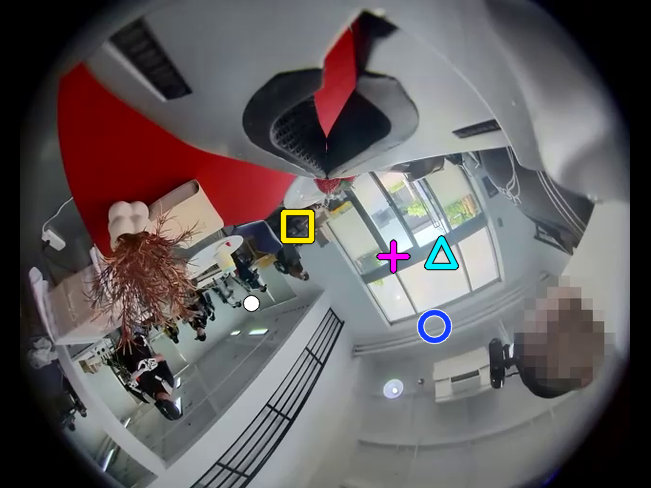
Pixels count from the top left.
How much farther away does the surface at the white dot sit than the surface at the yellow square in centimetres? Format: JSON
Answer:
{"result_cm": 212}
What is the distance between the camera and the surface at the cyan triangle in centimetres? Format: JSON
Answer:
{"result_cm": 284}
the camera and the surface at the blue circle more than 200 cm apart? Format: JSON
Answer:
{"result": true}
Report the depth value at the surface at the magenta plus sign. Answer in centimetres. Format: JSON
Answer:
{"result_cm": 335}
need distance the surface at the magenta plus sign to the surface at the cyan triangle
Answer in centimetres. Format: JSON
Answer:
{"result_cm": 113}
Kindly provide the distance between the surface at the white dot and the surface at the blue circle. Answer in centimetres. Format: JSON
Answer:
{"result_cm": 619}
